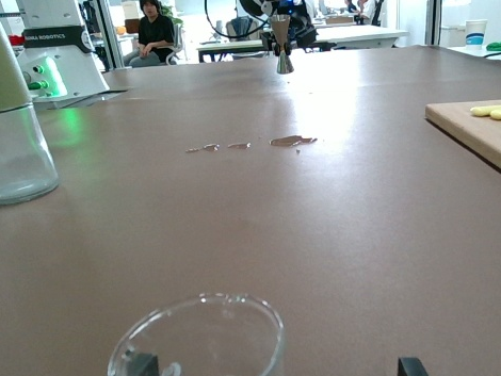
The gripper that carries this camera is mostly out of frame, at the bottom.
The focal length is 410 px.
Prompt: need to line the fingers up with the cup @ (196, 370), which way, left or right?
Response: Left.

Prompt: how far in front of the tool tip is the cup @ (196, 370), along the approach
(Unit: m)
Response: 0.010 m or so.

